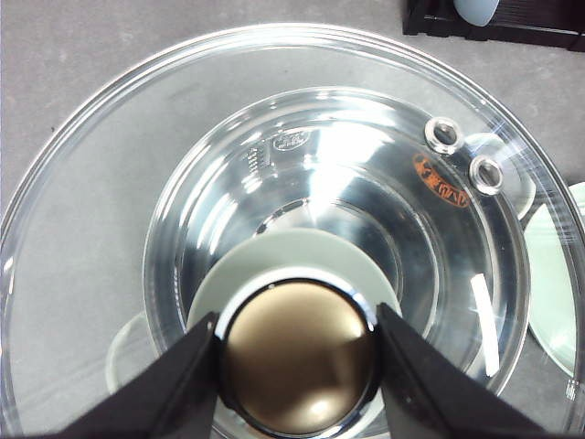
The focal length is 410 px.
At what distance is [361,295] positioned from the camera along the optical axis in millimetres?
112

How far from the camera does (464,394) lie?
72 mm

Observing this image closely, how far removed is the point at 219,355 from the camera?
104 mm

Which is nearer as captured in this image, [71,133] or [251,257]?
[251,257]

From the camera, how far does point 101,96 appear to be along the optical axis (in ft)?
0.523

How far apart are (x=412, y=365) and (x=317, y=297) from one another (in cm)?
3.1

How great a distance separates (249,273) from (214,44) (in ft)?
0.316

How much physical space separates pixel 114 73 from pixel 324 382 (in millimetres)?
431

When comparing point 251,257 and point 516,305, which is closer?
point 251,257

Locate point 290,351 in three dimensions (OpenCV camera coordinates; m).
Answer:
(-0.003, 0.032, 0.100)

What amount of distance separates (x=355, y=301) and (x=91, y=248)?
346 mm

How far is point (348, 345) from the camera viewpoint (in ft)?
0.333

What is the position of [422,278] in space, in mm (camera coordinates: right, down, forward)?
(94, 47, 329)

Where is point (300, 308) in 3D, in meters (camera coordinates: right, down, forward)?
(-0.001, 0.022, 0.103)

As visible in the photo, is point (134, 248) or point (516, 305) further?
point (134, 248)

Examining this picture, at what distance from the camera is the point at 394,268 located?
0.333m

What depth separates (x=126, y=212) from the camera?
395 millimetres

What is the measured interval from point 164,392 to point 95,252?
351mm

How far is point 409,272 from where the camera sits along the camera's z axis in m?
0.330

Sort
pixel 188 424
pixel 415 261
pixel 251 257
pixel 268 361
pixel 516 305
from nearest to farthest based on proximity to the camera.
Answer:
pixel 188 424 < pixel 268 361 < pixel 251 257 < pixel 516 305 < pixel 415 261

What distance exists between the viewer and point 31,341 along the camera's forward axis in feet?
1.198

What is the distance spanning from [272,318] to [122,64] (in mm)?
411

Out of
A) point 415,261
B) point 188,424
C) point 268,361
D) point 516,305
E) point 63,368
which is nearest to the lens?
point 188,424
